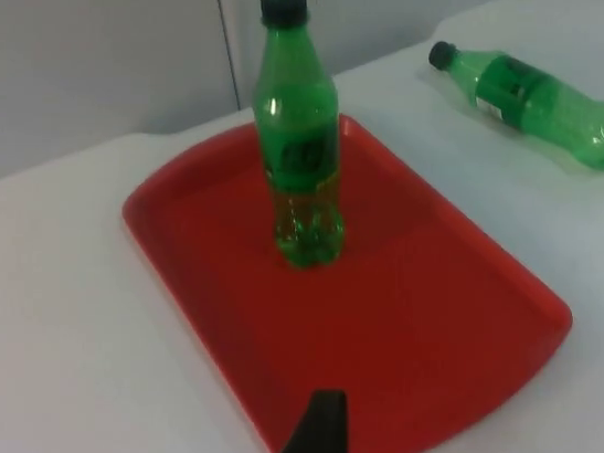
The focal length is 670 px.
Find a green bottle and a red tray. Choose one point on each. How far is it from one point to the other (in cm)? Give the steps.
Green bottle: at (299, 137), depth ≈ 47.1 cm
Red tray: at (453, 337), depth ≈ 53.1 cm
Offset across the image ≈ 18.7 cm
Depth offset = 53.1 − 47.1 = 6.0 cm
Distance = √(offset across the image² + depth offset²) = √(18.7² + 6.0²) = 19.6 cm
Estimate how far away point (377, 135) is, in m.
0.71
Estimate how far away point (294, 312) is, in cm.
55.3
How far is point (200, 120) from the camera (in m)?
0.77
